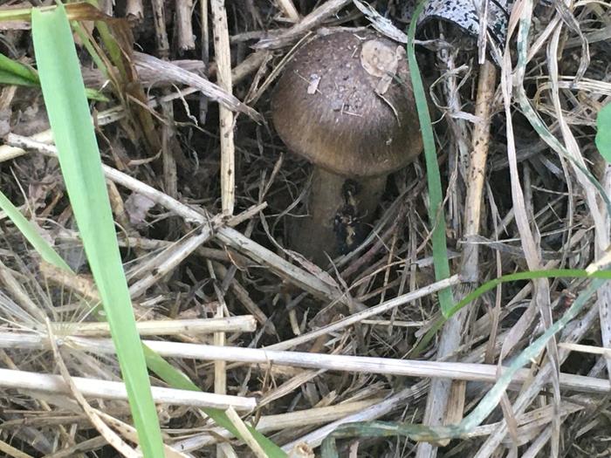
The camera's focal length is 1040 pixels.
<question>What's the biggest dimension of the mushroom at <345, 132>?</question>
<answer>0.069 metres.</answer>
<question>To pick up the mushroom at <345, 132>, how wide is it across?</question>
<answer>0.043 metres.</answer>
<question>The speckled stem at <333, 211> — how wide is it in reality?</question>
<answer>0.023 metres.</answer>
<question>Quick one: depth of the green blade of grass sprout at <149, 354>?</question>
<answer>0.255 metres.</answer>
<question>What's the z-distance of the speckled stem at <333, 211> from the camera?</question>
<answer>0.346 metres.</answer>
